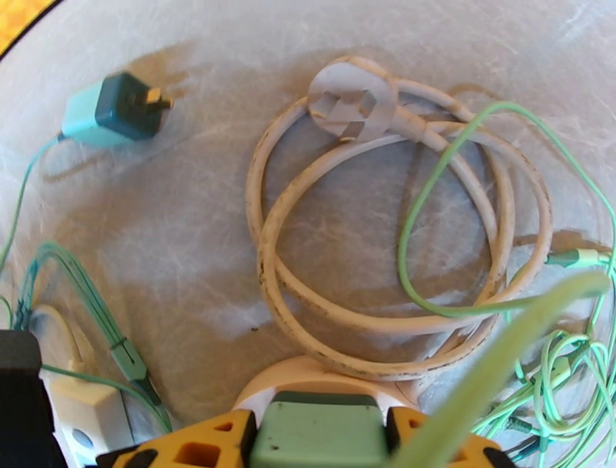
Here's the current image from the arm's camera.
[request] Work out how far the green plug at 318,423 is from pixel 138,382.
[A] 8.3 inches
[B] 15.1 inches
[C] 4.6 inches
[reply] [C] 4.6 inches
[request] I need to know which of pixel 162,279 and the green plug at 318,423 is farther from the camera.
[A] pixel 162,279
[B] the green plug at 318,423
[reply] [A] pixel 162,279
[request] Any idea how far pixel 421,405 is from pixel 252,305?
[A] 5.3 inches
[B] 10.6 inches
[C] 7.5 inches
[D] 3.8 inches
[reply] [D] 3.8 inches
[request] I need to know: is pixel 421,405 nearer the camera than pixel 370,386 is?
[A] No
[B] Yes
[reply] [A] No
